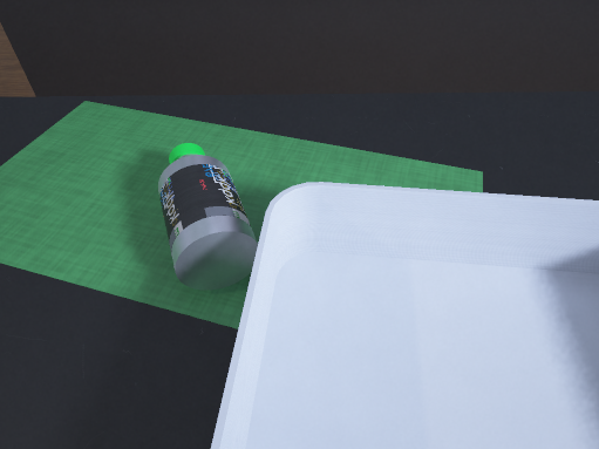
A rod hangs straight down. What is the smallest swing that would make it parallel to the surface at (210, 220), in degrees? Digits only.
88
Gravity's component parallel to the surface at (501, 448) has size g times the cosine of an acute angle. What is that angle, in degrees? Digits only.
90
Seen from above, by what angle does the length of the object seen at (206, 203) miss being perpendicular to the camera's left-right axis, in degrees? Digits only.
20
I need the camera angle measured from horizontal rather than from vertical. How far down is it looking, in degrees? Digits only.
46
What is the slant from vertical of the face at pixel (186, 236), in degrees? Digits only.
56
